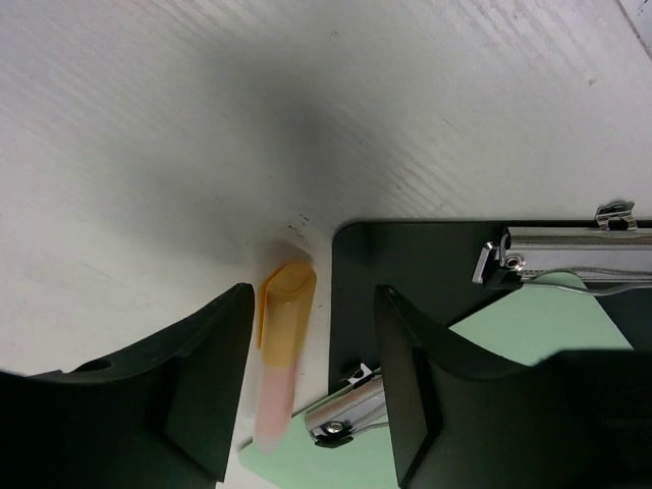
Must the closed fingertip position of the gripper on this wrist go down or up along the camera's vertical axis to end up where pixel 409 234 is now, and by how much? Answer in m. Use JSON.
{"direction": "up", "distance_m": 0.022}

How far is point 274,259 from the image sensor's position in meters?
0.159

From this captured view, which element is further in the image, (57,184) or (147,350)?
(57,184)

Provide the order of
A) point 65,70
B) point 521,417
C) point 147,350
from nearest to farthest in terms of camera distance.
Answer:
point 521,417
point 147,350
point 65,70

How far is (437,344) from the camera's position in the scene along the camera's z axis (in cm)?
8.8

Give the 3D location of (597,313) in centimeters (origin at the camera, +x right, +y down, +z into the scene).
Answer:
(12.1, 2.9, 17.8)

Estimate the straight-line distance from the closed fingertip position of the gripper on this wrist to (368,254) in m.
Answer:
0.027

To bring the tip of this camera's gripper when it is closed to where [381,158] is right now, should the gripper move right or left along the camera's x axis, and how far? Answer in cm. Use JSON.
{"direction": "right", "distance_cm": 2.4}

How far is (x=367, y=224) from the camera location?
0.492 feet

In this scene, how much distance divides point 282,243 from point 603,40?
0.402 ft

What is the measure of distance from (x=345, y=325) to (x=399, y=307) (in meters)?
0.069

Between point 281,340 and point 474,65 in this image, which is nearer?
point 474,65

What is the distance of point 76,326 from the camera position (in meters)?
0.175

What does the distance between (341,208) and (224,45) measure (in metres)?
0.065

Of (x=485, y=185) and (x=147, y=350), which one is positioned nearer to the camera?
(x=147, y=350)

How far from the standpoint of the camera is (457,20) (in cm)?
11.2

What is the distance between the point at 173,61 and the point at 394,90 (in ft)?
0.217

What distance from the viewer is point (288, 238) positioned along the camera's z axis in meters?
0.153

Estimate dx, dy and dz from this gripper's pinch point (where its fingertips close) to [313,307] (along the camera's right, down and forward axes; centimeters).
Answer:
(-0.1, 0.9, 2.6)

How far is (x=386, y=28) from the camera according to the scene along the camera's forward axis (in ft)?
0.369

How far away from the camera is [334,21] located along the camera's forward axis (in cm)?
11.1

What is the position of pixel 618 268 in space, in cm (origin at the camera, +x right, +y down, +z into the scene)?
(12.0, 0.8, 16.3)

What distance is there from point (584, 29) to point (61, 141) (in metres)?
0.164

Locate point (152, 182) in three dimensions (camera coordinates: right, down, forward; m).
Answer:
(-0.061, -0.023, 0.137)

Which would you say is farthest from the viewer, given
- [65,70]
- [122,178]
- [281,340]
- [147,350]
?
[281,340]

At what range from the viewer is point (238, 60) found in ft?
0.379

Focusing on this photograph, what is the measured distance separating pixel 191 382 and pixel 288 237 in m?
0.080
